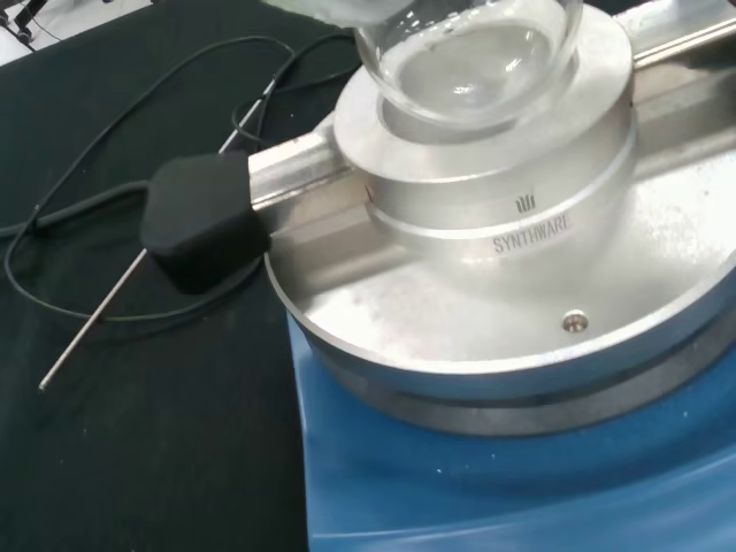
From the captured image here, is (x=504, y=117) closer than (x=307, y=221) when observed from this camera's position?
Yes

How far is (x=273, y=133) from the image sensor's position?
42.4 centimetres

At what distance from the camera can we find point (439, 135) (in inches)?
6.80

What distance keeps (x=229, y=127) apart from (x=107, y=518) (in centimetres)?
25.6

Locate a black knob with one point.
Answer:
(201, 219)

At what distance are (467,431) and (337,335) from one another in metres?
0.041

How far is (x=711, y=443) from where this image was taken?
0.160 metres

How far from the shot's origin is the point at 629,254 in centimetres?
16.5

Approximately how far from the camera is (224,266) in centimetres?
18.9

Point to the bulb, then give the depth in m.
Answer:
[466,52], 0.178 m

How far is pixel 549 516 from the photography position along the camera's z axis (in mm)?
157

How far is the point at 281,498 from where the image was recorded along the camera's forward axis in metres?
0.256

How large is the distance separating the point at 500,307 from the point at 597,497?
47mm

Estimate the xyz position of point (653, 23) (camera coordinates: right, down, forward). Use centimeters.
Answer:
(7.2, -6.5, 18.2)

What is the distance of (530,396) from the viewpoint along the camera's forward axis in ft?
0.540

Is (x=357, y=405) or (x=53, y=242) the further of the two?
(x=53, y=242)

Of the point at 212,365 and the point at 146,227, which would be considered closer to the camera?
the point at 146,227

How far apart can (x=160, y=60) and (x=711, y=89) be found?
45.5 cm

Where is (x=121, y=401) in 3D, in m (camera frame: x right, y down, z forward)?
(-0.111, 0.055, 0.313)
